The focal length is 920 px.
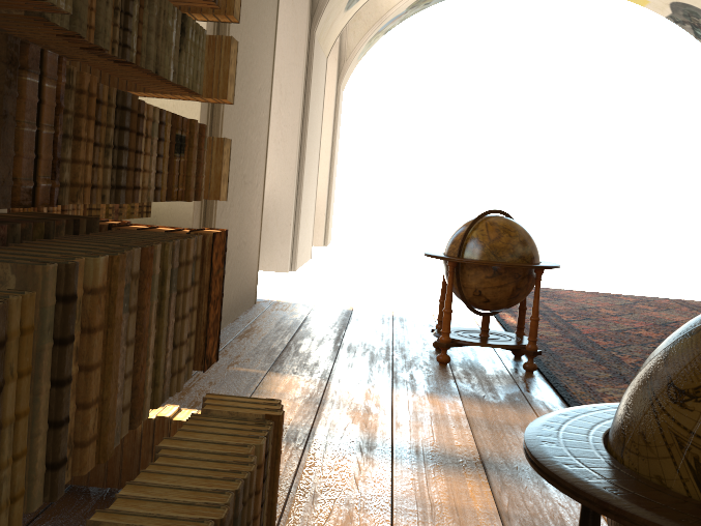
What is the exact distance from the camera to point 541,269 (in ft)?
26.9

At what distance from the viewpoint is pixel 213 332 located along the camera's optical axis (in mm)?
3931

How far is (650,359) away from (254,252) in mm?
9189

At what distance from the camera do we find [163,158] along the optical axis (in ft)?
9.71

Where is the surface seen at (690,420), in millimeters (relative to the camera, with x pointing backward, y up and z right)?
(-1782, -306, 657)

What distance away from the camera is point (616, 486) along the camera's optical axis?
1755 mm

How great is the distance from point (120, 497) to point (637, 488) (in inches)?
60.1

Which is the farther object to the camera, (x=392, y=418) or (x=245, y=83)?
(x=245, y=83)

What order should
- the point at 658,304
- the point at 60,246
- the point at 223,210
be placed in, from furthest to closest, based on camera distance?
1. the point at 658,304
2. the point at 223,210
3. the point at 60,246

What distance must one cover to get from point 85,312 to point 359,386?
4.87 metres

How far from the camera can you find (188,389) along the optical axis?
6530mm

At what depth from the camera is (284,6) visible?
15474 millimetres

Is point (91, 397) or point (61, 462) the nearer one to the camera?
point (61, 462)

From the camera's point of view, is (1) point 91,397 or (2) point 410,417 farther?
(2) point 410,417

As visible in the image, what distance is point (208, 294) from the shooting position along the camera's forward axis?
3.77 meters

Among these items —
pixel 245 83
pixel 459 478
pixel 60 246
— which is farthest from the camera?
pixel 245 83

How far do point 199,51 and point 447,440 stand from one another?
3185 mm

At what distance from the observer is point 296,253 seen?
53.2 ft

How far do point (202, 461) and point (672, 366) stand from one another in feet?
5.57

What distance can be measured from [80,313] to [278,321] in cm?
782

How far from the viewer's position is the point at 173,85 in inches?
132

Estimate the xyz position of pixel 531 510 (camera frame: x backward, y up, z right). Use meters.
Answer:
(-4.56, -1.23, 0.90)

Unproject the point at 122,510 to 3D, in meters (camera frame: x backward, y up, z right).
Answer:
(-2.54, -0.69, -0.63)
